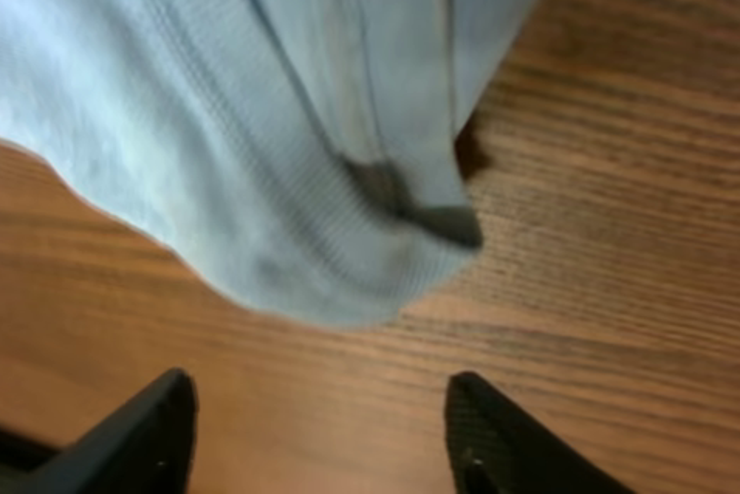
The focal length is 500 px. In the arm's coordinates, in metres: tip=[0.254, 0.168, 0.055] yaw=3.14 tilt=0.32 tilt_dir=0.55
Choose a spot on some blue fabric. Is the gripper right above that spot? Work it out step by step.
Blue fabric: at (239, 76)
Going straight down, the gripper lands at: (371, 242)
Gap right in the picture ≈ -0.035 m
Gap up in the picture ≈ 0.042 m
Picture right, in the arm's axes = (cos(yaw), sin(yaw)) = (cos(3.14), sin(3.14)) = (-1.000, 0.002)
Picture up, in the arm's axes = (-sin(yaw), cos(yaw)) = (-0.002, -1.000)
Move = gap right × picture right + gap up × picture up = -0.035 × (-1.000, 0.002) + 0.042 × (-0.002, -1.000) = (0.035, -0.042) m
New position = tip + move = (0.254, 0.168) + (0.035, -0.042) = (0.289, 0.126) m
Distance to move = √(0.035² + (-0.042)²) = 0.055 m
Lined up (within 0.02 m)? 0.055 ≥ 0.02, so no
